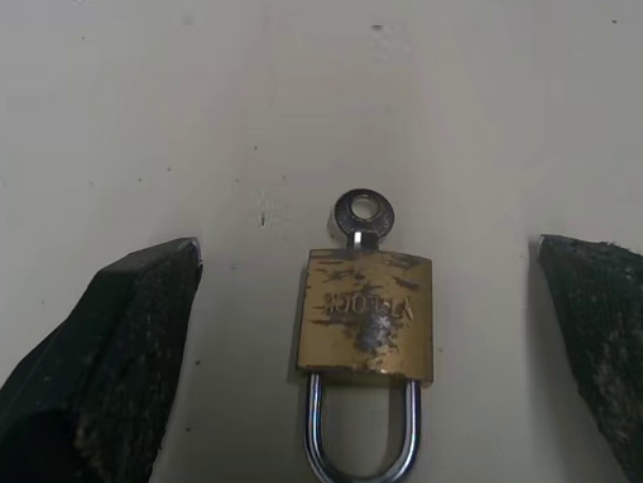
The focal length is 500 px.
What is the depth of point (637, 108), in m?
0.121
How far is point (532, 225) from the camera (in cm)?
10.7
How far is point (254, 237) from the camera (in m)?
0.106
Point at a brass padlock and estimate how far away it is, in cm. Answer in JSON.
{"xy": [368, 320], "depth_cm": 8.5}
